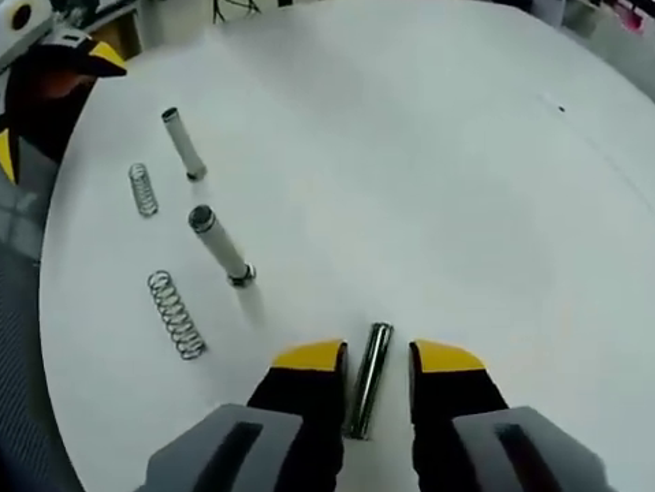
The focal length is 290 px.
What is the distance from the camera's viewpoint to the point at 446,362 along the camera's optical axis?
3.63 inches

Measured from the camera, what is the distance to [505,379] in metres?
0.120

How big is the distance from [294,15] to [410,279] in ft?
1.627

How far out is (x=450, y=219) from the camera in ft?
0.559

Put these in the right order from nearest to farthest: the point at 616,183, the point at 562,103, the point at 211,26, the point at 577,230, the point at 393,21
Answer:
the point at 577,230 → the point at 616,183 → the point at 562,103 → the point at 393,21 → the point at 211,26

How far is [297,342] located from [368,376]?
0.039 meters

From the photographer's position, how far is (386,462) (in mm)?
106

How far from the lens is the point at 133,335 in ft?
0.463

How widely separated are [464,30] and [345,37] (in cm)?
23.5

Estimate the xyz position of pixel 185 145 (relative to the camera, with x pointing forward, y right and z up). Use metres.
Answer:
(0.171, -0.098, 0.064)

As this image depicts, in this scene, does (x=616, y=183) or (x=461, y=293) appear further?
(x=616, y=183)

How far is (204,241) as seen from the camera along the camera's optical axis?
0.381ft

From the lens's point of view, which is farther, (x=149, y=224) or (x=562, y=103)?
(x=562, y=103)

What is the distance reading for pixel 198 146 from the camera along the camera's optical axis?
21.7 centimetres

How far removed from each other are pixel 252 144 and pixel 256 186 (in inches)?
1.81

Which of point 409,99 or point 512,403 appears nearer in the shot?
point 512,403

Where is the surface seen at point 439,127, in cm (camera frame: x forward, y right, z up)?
(21.7, 9.3, 9.9)

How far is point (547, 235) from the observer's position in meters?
0.160

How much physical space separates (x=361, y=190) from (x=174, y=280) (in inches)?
5.19

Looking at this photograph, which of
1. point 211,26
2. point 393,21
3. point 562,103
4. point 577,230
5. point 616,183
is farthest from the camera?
point 211,26

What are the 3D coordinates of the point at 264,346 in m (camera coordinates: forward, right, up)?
(0.139, -0.033, -0.051)

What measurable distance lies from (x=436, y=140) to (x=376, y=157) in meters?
0.056

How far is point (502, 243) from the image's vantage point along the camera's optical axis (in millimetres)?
159
